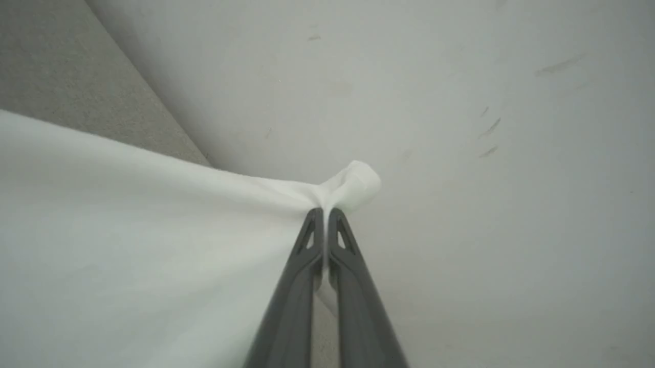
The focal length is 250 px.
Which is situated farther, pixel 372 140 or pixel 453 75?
pixel 372 140

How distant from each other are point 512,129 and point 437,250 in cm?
14.2

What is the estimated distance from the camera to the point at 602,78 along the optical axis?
15.5 centimetres

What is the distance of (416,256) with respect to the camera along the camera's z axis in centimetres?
29.8

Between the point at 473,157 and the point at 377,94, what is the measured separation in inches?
4.20

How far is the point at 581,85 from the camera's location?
0.163 meters

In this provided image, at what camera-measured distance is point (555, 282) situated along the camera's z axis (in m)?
0.225

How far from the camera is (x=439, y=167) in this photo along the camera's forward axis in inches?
9.49

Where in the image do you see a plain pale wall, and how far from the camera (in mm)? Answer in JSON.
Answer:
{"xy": [486, 154], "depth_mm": 214}

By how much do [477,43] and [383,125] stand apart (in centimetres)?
9.9

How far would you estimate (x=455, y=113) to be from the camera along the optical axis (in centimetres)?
21.4

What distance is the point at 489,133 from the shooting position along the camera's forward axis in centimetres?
20.6

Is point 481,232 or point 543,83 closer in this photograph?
point 543,83

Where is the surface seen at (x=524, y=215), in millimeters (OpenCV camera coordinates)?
(172, 12, 217)

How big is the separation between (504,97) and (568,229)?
0.122 m

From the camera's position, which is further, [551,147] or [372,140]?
[372,140]

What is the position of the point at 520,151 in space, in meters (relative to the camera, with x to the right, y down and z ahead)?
(0.154, -0.041, 0.199)

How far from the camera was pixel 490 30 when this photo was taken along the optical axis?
6.99 inches
